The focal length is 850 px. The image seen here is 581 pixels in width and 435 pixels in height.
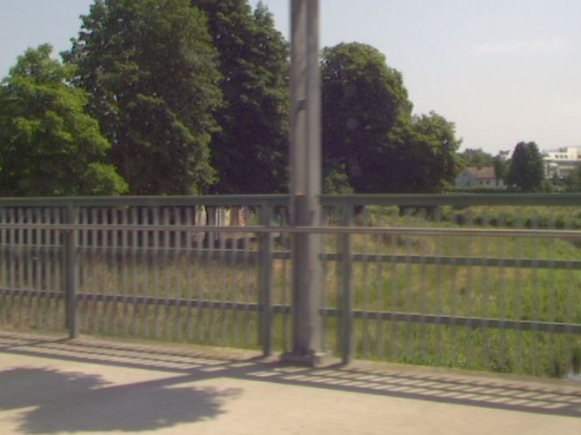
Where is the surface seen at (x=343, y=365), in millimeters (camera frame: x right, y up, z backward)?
(1980, -5335, -32368)

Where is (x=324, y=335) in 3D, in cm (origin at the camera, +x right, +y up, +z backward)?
(27, -90, -678)

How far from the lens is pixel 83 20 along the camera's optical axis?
5271 centimetres

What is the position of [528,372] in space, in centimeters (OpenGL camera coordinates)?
(960, -600, -3475)

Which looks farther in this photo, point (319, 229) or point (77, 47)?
point (77, 47)

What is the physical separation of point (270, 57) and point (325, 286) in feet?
165

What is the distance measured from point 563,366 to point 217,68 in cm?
2902

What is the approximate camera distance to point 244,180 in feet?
182

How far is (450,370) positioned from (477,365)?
2.46 m

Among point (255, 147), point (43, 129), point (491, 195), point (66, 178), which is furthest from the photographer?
point (255, 147)

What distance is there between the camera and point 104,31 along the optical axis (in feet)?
164

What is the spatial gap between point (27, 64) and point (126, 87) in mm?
6125

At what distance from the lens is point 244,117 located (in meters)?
55.1

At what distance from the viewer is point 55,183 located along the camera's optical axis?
42.0 metres

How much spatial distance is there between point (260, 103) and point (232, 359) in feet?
70.3

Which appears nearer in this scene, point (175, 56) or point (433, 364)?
point (433, 364)

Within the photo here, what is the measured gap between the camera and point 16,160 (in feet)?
134

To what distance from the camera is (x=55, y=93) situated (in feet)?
136

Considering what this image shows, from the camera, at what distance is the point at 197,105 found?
165 ft

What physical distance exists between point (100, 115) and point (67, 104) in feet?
30.1

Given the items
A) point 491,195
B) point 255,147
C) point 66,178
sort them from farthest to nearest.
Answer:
point 255,147 → point 66,178 → point 491,195

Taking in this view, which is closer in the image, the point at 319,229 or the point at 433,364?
the point at 319,229

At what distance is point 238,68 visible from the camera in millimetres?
55231
